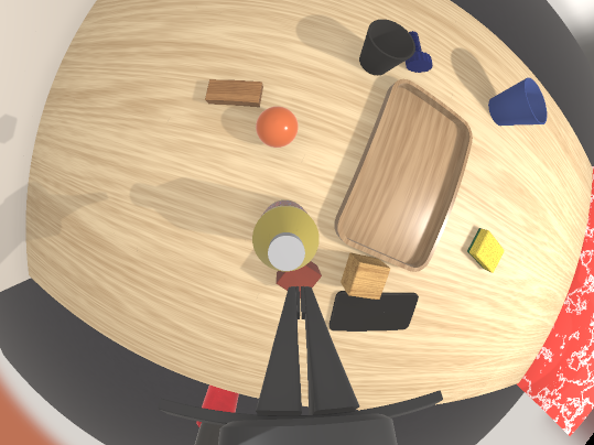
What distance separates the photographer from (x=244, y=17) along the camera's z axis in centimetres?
28.1

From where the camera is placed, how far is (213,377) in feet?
1.257

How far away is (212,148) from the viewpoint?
1.042 ft

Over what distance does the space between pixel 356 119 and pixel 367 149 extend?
52 millimetres

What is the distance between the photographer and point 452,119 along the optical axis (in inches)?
12.65

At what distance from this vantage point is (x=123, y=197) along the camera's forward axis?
0.319 m

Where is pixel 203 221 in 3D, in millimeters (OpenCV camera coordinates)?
(-142, 0, 334)

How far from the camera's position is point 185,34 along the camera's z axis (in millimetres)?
279

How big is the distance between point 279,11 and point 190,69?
186 mm

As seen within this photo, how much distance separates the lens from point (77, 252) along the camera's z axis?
327mm

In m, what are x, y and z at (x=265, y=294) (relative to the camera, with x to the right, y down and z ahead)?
(-0.050, 0.116, 0.358)

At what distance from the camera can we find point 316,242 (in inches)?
9.11

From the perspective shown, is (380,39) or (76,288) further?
(76,288)

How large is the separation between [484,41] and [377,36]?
14.08 inches

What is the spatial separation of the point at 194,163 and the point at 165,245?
140mm

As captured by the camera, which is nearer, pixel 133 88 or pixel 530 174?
pixel 133 88
